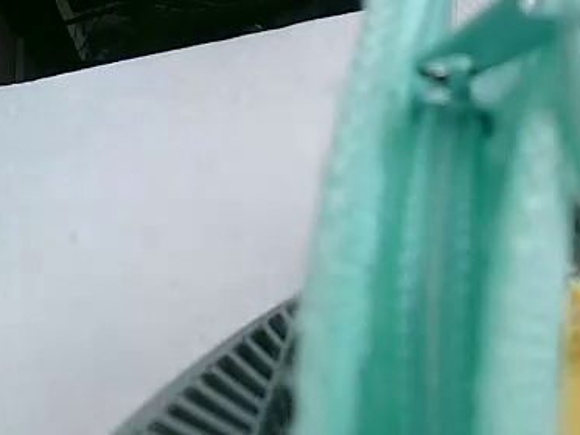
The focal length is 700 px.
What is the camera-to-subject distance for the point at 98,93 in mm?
451

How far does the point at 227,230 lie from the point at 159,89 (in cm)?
13.9

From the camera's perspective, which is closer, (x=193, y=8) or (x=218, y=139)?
(x=218, y=139)

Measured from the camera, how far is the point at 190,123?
0.415 metres

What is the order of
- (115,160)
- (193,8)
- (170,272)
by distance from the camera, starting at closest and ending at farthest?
(170,272), (115,160), (193,8)

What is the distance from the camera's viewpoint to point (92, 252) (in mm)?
353

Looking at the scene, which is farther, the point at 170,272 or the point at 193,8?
the point at 193,8

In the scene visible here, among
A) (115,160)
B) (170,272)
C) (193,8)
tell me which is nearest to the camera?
(170,272)

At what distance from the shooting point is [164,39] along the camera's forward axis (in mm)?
773

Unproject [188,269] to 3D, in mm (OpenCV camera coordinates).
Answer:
(-46, 24, 335)

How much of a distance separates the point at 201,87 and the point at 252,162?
0.084 metres

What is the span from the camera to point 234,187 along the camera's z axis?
0.370m

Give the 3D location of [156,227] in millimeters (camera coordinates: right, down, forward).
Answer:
(-66, 5, 359)

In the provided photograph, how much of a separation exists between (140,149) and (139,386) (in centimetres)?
15.5

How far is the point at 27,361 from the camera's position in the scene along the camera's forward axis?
31.3cm

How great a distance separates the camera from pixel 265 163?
380 millimetres

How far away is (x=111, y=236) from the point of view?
1.178 feet

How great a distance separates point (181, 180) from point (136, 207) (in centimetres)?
2.7

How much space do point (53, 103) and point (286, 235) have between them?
0.649 feet

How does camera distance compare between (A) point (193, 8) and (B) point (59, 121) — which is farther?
(A) point (193, 8)

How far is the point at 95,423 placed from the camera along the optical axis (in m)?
0.286

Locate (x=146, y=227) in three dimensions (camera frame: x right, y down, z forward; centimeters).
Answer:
(-7.0, 0.5, 36.0)

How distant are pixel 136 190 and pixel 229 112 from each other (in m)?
0.075
